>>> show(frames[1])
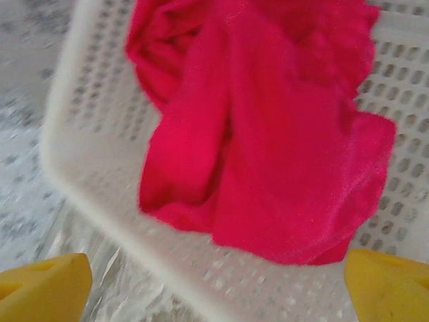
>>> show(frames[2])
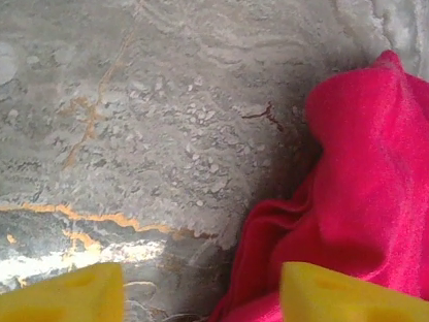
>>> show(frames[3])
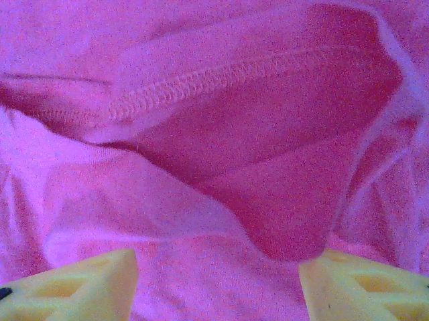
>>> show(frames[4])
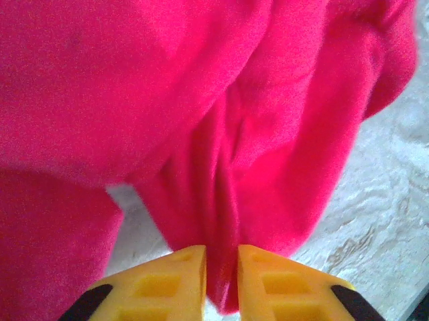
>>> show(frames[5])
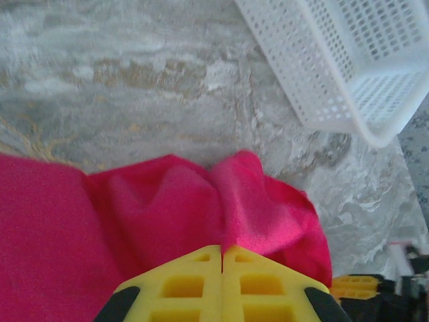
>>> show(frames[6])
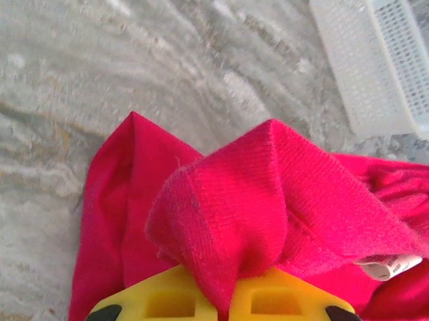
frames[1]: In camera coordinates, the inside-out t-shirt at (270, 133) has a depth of 0.139m.
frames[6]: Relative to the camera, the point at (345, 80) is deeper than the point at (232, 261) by 0.451m.
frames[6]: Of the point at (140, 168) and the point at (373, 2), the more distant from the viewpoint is the point at (373, 2).
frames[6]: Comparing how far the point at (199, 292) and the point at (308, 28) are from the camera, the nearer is the point at (199, 292).
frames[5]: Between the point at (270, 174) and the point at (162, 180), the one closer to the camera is the point at (162, 180).
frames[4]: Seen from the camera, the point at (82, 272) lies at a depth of 0.089m.
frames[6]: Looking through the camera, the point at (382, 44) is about 0.435m away.
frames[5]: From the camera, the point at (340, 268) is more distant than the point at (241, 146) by 0.071m.
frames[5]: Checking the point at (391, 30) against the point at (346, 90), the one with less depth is the point at (346, 90).
